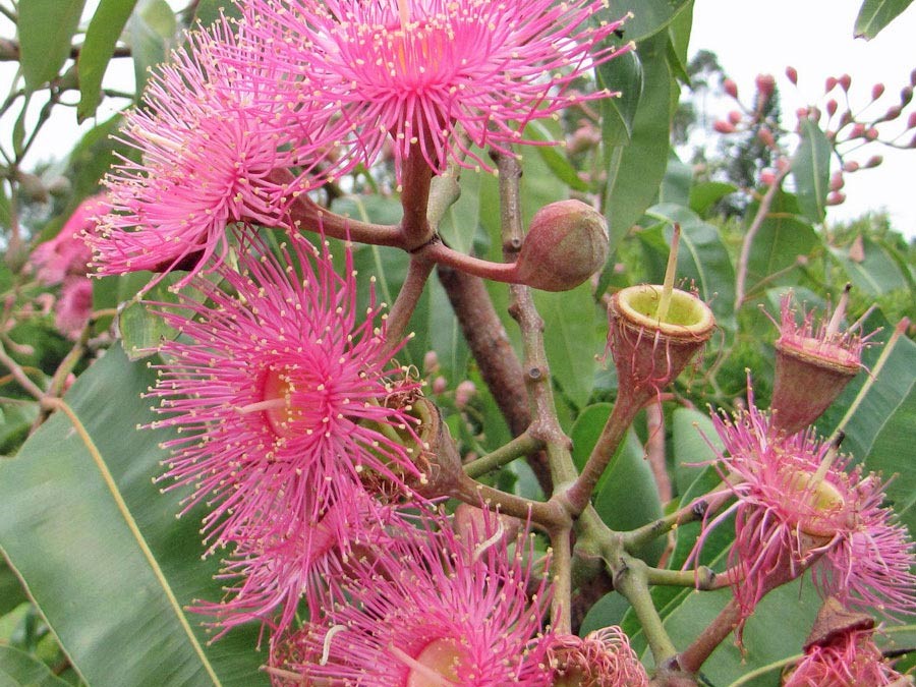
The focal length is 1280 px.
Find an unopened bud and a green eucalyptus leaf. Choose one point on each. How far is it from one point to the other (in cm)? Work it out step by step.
Unopened bud: at (563, 246), depth ≈ 20.3 cm
Green eucalyptus leaf: at (641, 149), depth ≈ 27.0 cm
Offset in the image plane ≈ 3.4 cm
Depth offset = 27.0 - 20.3 = 6.7 cm
Straight-line distance = √(offset in the image plane² + depth offset²) = √(3.4² + 6.7²) = 7.5 cm
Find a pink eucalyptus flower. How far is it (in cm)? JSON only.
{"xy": [278, 395], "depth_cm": 22.2}
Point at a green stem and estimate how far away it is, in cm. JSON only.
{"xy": [603, 452], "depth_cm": 22.1}
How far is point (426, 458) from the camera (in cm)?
20.8
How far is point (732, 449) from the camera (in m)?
0.236
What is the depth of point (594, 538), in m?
0.228
